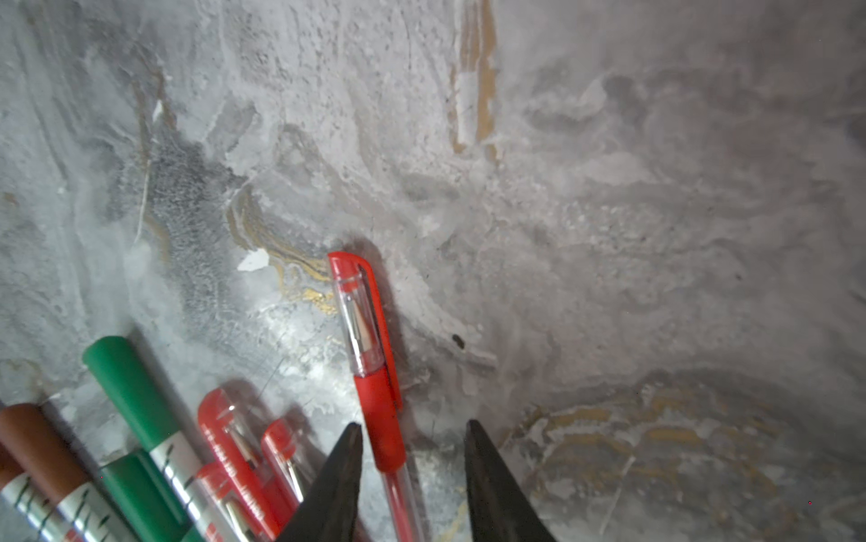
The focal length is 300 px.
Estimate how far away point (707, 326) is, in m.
0.083
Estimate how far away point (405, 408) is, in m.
0.101
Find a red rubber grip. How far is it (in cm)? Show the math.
Position in the image: (374, 386)
Edge pixels: (370, 374), (393, 471)
Span in the image = √((393 − 370)² + (471 − 374)²) = 100 px
Actual span ≈ 3.1 cm
Depth = focal length × actual span ÷ span in the image = 300 × 3.1 ÷ 100 = 9.3 cm
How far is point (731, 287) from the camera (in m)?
0.081
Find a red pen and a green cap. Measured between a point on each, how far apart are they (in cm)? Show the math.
Red pen: at (368, 341), depth ≈ 9.5 cm
Green cap: at (112, 362), depth ≈ 11.0 cm
Gap in the image plane ≈ 9.7 cm
Depth gap = 11.0 − 9.5 = 1.5 cm
Distance = √(gap in the image plane² + depth gap²) = √(9.7² + 1.5²) = 9.8 cm
